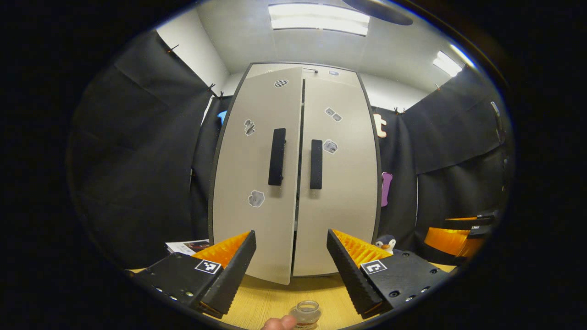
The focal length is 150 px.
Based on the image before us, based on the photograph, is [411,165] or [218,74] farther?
[218,74]

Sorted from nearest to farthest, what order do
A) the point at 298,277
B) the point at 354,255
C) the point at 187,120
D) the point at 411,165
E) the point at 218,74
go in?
the point at 354,255, the point at 298,277, the point at 187,120, the point at 411,165, the point at 218,74

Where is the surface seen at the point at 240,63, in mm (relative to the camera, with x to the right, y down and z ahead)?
(-830, -1887, 1679)

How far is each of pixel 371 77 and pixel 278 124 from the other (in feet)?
7.907

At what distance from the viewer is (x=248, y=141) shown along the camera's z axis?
36.8cm

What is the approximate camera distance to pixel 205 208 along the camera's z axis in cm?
84.9

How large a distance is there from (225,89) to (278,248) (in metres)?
2.390

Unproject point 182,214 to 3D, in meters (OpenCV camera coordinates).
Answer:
(-0.698, 0.340, 0.687)

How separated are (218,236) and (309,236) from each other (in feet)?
0.807

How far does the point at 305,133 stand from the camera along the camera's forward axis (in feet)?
1.231

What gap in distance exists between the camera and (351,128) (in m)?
0.399

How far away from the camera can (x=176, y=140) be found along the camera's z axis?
0.706 m

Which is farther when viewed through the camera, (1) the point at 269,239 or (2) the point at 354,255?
(1) the point at 269,239

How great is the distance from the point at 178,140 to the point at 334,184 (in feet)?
3.136

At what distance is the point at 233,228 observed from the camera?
1.060 feet

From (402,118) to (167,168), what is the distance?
186.6 centimetres

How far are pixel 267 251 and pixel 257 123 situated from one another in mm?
381

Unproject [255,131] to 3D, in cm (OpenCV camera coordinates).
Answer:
(-9.9, -10.8, 37.1)

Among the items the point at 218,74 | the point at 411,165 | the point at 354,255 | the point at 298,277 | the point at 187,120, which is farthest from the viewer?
the point at 218,74

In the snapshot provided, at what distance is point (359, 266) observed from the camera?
6.9cm

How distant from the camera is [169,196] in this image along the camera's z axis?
62.0 centimetres

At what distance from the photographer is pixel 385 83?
5.447 feet

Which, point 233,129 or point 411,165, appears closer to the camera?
point 233,129
